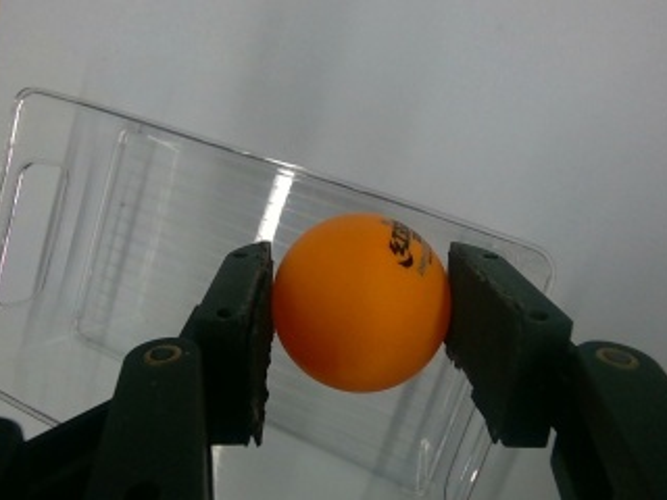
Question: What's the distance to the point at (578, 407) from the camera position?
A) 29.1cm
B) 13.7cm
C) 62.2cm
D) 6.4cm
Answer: D

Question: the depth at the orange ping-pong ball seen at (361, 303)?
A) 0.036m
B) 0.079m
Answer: B

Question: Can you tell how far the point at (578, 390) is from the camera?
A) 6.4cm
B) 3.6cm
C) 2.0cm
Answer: A

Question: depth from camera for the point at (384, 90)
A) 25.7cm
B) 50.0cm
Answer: A

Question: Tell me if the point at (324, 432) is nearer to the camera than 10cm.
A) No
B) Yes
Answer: A

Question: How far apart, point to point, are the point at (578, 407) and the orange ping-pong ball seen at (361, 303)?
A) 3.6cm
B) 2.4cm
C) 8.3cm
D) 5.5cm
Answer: A

